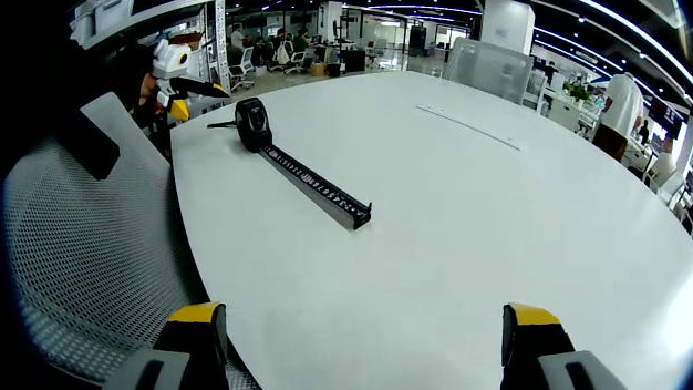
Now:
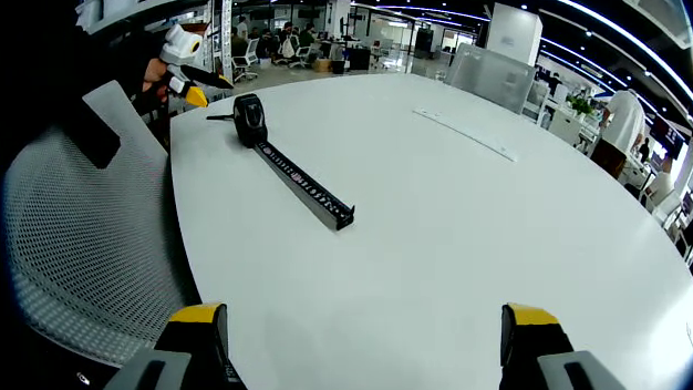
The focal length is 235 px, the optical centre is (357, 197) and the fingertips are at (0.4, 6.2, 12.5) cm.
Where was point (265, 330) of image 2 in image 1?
[278, 330]
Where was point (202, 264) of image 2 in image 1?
[211, 272]
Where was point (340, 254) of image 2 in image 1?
[356, 253]
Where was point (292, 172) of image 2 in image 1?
[302, 173]
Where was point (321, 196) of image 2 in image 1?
[335, 196]
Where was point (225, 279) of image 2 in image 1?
[234, 283]
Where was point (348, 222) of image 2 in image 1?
[365, 220]
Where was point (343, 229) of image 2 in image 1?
[360, 228]
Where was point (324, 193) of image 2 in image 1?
[338, 192]
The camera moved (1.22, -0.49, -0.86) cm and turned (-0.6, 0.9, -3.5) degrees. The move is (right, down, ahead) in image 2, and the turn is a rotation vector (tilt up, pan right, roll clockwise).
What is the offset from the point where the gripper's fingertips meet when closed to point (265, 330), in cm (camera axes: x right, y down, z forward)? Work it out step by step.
Same point in image 1: (278, 330)
Lens distortion: too large to triangulate
Estimated depth ~ 16.4 cm
Right of the camera ~ -7.7 cm
Down from the camera ~ 11.1 cm
Offset = (right, down, depth) - fingertips = (-7.7, 11.1, 16.4) - (0.4, 6.2, 12.5) = (-8.1, 4.9, 3.9) cm
Between the fingers? no
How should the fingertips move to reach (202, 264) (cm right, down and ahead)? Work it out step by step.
Same point in image 1: (211, 272)
Lens distortion: too large to triangulate
Estimated depth ~ 20.2 cm
Right of the camera ~ -16.4 cm
Down from the camera ~ 7.0 cm
Offset = (right, down, depth) - fingertips = (-16.4, 7.0, 20.2) - (0.4, 6.2, 12.5) = (-16.8, 0.8, 7.7) cm
Between the fingers? no
